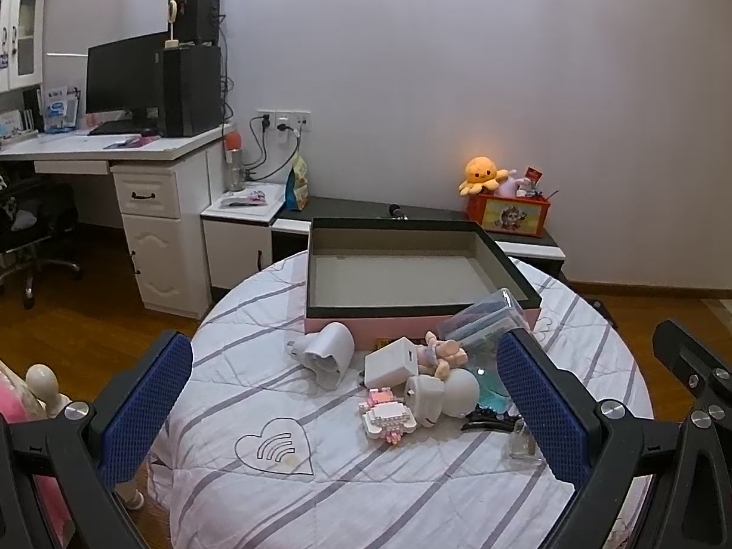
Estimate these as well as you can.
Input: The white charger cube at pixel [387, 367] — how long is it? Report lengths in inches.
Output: around 2.3 inches
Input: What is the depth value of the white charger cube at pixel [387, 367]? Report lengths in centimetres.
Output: around 33.0 centimetres
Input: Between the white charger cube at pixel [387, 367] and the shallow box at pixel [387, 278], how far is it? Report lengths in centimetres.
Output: around 20.6 centimetres
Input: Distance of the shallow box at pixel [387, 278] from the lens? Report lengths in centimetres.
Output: around 52.7 centimetres
